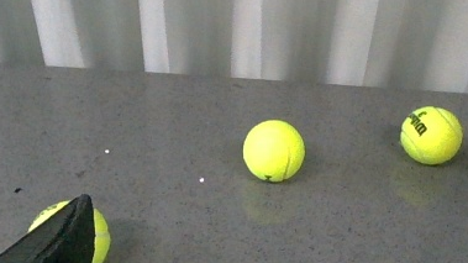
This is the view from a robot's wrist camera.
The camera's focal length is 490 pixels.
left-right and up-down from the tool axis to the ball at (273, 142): 2.0 cm right, 21.9 cm down
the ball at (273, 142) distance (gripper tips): 42.2 cm
